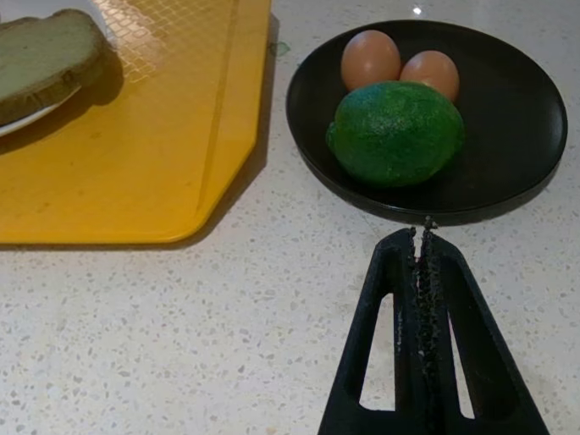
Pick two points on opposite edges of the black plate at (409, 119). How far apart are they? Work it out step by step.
Real span ≈ 19.9 cm
Endpoints: (286, 109), (566, 133)
Span in pixels = √((566 - 286)² + (133 - 109)²) = 281 px
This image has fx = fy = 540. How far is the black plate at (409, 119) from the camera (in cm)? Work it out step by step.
Distance from the camera = focal length × real span / span in pixels = 540 × 19.9 / 281 = 38.2 cm
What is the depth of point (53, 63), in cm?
37.2
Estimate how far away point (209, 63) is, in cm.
43.1
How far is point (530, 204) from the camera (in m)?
0.37
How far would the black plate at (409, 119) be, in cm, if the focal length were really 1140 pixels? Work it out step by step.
Distance from the camera = focal length × real span / span in pixels = 1140 × 19.9 / 281 = 80.7 cm
